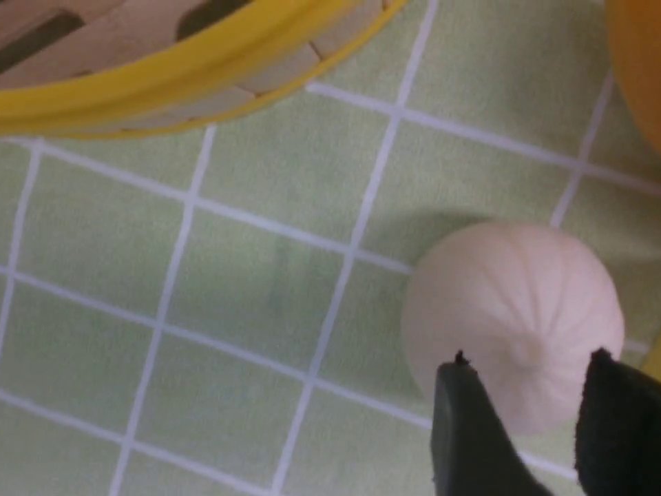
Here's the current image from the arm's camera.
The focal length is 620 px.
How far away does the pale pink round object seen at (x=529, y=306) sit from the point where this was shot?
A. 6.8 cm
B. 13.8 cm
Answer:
B
